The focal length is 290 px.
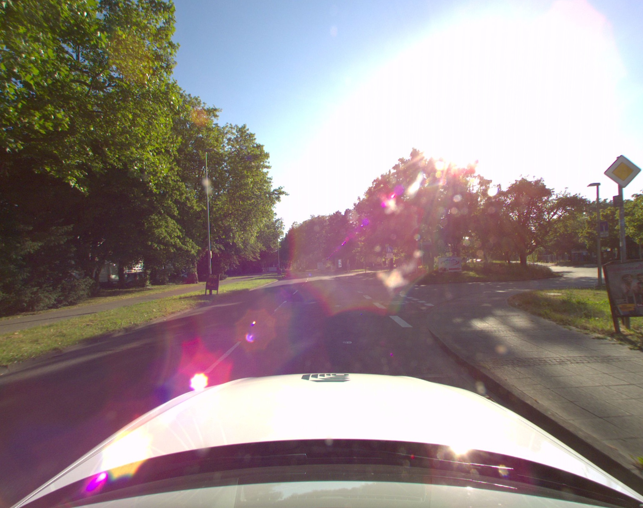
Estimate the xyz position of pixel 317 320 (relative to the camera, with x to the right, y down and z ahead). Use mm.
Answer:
(-91, 1853, 8107)

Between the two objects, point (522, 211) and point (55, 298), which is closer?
point (55, 298)

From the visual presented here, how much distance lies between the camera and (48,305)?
509 inches

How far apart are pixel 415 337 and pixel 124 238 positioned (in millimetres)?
21079

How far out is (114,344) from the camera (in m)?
6.57

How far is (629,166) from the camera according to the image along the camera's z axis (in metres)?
5.06

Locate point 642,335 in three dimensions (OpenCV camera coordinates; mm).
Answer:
(5064, 1272, 4518)

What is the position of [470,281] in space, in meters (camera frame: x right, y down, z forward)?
(11.23, 2.06, 21.66)

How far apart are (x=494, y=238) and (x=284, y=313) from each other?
3297 cm

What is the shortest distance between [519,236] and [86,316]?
108 feet

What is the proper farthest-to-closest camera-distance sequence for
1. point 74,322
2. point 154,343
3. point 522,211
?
point 522,211 → point 74,322 → point 154,343

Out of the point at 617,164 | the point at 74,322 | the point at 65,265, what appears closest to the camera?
the point at 617,164

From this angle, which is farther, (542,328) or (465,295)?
(465,295)

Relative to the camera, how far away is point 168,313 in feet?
34.2

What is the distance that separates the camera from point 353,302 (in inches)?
461

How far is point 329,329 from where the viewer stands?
22.8 feet

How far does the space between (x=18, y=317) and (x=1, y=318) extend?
44 cm

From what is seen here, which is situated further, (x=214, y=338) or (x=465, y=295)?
(x=465, y=295)

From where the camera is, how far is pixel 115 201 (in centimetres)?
1921

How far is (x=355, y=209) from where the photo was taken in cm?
4233

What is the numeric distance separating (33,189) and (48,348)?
12030 mm

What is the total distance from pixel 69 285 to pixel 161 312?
7.42 meters

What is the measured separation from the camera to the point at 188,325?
334 inches
